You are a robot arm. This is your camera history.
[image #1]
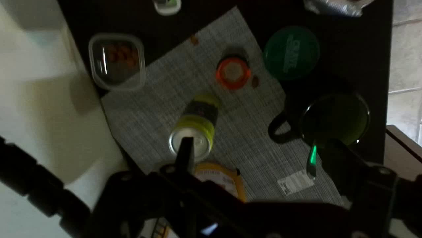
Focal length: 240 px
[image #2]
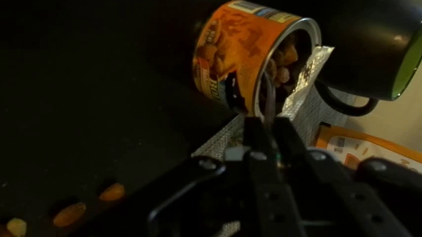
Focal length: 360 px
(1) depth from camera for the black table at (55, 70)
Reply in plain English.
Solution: In camera coordinates, the black table at (55, 70) has a depth of 19.3 centimeters.
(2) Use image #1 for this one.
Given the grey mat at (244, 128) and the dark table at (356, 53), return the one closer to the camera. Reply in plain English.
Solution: Of the two, the grey mat at (244, 128) and the dark table at (356, 53), the one nearest the camera is the dark table.
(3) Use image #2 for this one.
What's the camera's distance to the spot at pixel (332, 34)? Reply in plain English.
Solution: Along the camera's viewing axis, the spot at pixel (332, 34) is 34.0 centimeters out.
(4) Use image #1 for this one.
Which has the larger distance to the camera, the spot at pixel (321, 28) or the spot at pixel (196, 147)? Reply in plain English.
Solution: In terms of distance to the camera, between the spot at pixel (321, 28) and the spot at pixel (196, 147) the larger belongs to the spot at pixel (321, 28).
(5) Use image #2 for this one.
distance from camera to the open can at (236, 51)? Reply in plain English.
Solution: Along the camera's viewing axis, the open can at (236, 51) is 23.1 centimeters out.
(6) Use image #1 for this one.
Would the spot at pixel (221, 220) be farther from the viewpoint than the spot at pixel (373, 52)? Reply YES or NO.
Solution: NO
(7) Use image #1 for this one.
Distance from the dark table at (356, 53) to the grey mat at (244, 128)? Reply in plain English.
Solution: The dark table at (356, 53) lies at a distance from the grey mat at (244, 128) of about 21.6 centimeters.
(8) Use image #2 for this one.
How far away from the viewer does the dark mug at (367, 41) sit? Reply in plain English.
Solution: From the look of it, the dark mug at (367, 41) is 32.0 centimeters from the camera.
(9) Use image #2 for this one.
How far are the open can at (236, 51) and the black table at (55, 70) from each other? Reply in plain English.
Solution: Measured point to point, the open can at (236, 51) and the black table at (55, 70) are 11.0 centimeters apart.
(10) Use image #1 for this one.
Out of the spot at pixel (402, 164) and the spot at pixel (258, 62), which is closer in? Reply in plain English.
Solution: Between the spot at pixel (258, 62) and the spot at pixel (402, 164), the nearer to the camera turns out to be the spot at pixel (258, 62).
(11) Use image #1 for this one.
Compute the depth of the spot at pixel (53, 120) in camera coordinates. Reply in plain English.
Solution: From where the picture was taken, the spot at pixel (53, 120) is about 35.5 centimeters away.
